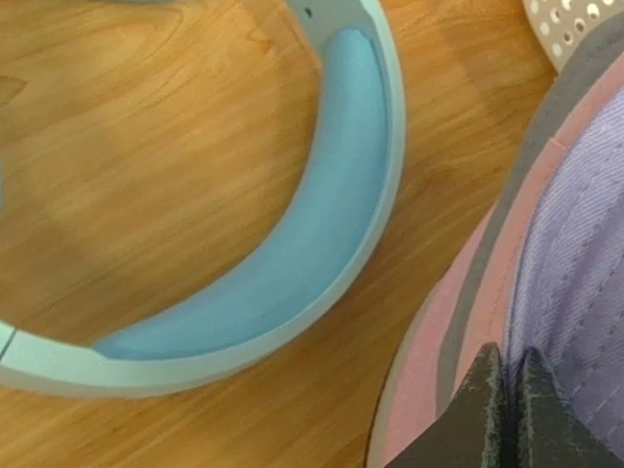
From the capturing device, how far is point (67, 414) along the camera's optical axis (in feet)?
0.932

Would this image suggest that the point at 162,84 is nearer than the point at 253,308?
No

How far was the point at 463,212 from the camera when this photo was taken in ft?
1.153

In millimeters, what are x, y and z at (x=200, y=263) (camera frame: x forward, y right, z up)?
(312, -37, -10)

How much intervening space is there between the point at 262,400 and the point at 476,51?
0.184 metres

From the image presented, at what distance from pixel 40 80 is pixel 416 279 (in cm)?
15.0

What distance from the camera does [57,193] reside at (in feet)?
1.001

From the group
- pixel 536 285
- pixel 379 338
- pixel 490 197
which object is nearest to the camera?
pixel 536 285

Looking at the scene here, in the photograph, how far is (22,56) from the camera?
0.316 metres

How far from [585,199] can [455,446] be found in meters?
0.061

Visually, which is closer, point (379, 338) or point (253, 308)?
point (253, 308)

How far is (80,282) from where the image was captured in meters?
0.298

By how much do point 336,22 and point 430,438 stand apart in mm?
240

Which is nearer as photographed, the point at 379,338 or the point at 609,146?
the point at 609,146

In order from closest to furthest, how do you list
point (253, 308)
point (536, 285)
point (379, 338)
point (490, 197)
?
point (536, 285) < point (253, 308) < point (379, 338) < point (490, 197)

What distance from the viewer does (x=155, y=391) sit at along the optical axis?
0.831ft

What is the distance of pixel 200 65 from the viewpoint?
33.5cm

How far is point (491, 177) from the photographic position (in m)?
0.362

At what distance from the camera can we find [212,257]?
0.314 meters

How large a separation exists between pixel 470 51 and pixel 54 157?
0.180 m

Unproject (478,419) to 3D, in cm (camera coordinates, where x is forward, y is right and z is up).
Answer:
(10.7, 2.2, -2.4)

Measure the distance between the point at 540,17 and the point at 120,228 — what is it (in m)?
0.202

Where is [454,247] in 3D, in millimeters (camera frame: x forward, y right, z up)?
(345, 59, -6)
